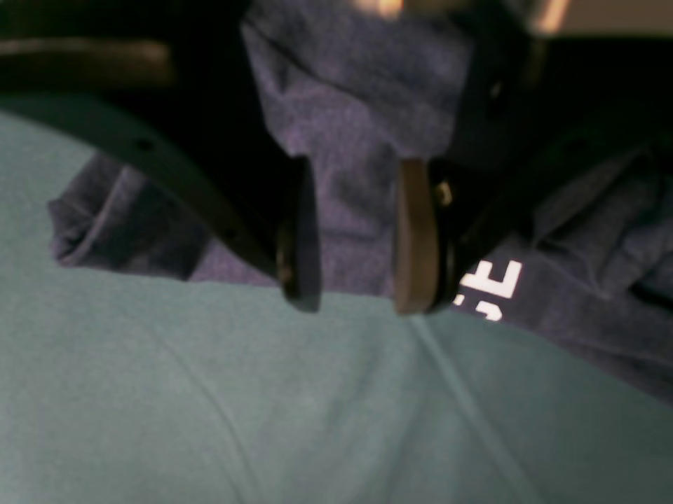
Input: Depth reading at the spot at pixel [77, 438] in millimetres?
Output: 227 mm
Input: Assess if the spot at pixel [21, 333] is at a larger distance from the camera than the spot at pixel [631, 297].
Output: Yes
Input: Need to know if the spot at pixel [463, 349] is further from the camera than the spot at pixel [134, 229].
Output: Yes
Input: Please report the distance between the lens and the spot at pixel [241, 292]. (Unit: millimetres)
Output: 207 mm
Input: Along the viewing direction, how far away is the spot at pixel [46, 281] in millimetres?
Output: 210 mm
